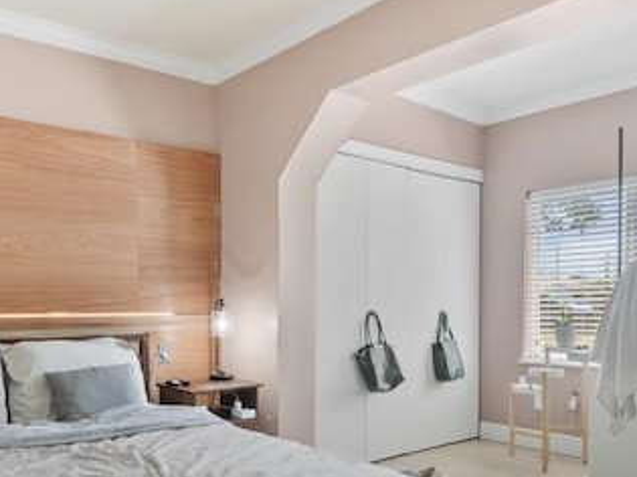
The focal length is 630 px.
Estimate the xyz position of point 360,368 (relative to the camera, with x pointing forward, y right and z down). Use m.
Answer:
(4.49, 0.28, 0.94)

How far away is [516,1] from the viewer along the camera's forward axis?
9.38ft

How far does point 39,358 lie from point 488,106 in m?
4.21

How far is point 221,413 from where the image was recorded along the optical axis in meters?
3.79

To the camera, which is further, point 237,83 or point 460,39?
point 237,83

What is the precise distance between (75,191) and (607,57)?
353 centimetres

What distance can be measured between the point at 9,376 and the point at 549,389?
12.4 feet

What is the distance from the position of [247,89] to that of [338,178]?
88 cm

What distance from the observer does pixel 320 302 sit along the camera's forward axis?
4.30 m

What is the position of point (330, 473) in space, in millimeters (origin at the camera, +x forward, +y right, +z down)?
(2018, 36, 773)

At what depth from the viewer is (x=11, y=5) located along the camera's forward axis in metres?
3.33

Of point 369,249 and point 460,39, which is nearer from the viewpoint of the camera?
point 460,39

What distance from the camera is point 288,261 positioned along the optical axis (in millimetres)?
3955

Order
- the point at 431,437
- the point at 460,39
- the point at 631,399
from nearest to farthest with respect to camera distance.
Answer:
the point at 460,39 → the point at 631,399 → the point at 431,437

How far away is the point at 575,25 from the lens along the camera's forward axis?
2.95 metres

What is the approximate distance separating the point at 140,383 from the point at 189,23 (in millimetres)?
2061

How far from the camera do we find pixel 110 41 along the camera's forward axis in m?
3.82

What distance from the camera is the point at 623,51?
4522 mm

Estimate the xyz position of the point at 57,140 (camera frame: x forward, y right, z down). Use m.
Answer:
(3.56, -1.52, -0.57)

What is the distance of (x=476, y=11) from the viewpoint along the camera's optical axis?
2.99m

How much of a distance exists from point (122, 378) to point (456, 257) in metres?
3.29

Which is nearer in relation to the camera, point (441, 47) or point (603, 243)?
point (441, 47)

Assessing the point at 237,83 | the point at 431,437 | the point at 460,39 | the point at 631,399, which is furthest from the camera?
the point at 431,437
